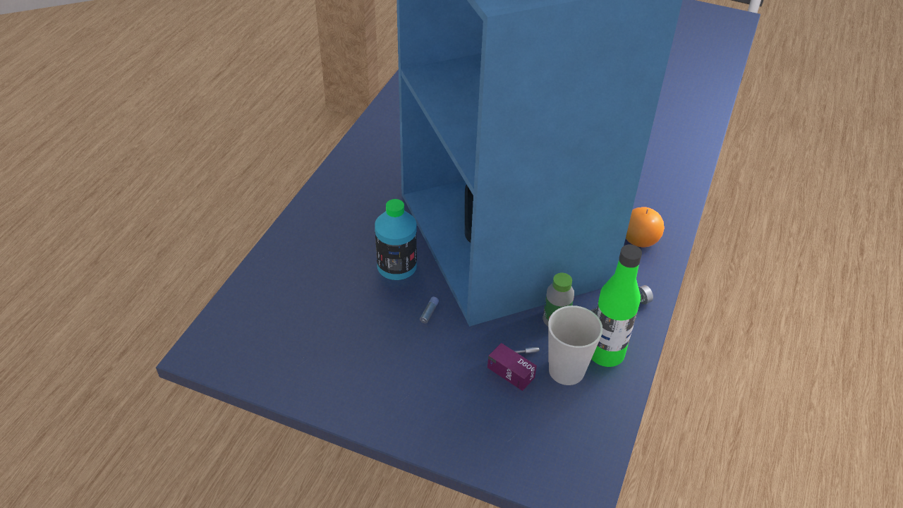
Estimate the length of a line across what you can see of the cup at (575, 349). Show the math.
True size ≈ 12.1 cm
Endpoints: (575, 305), (575, 383)
Size in pixels = 383 - 305 = 78 px
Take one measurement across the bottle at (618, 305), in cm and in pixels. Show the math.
True size ≈ 5.8 cm
Endpoints: (599, 300), (637, 310)
Size in pixels = sqrt((637 - 599)^2 + (310 - 300)^2) = 39 px
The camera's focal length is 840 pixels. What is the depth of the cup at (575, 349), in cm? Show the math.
Depth = focal length * true size / size in pixels = 840 * 12.1 / 78 = 130.3 cm
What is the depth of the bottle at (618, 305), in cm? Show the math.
Depth = focal length * true size / size in pixels = 840 * 5.8 / 39 = 124.9 cm
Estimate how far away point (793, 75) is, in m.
3.400
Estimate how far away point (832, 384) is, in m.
2.336
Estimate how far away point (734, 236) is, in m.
2.739
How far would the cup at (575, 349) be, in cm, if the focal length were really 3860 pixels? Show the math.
Depth = focal length * true size / size in pixels = 3860 * 12.1 / 78 = 598.8 cm
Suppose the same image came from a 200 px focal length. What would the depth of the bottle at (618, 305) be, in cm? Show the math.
Depth = focal length * true size / size in pixels = 200 * 5.8 / 39 = 29.7 cm
